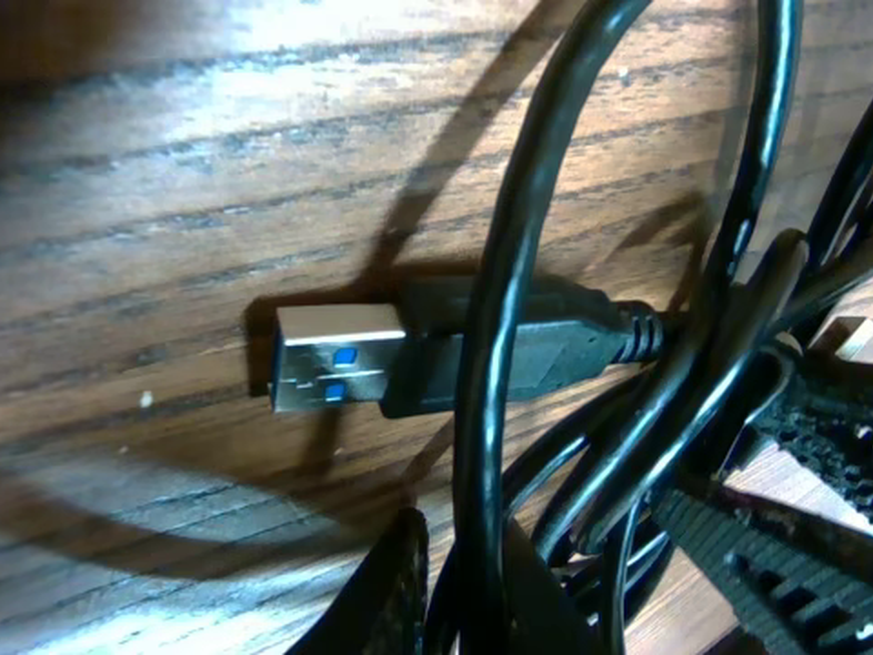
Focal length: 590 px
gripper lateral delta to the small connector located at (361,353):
9 mm to the left
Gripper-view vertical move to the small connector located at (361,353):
Up
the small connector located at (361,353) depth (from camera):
61 mm
